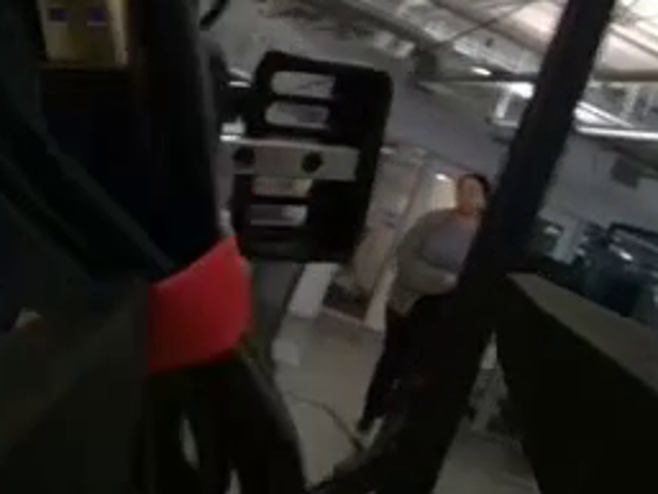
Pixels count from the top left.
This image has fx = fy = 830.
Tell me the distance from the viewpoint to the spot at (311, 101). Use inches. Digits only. 8.4
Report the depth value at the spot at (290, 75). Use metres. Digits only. 0.207
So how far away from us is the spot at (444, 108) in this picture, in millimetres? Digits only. 5870
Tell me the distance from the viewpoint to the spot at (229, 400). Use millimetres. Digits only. 122
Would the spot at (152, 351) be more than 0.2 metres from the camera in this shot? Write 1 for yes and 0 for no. 0
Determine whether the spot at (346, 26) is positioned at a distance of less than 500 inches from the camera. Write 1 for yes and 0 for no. 1
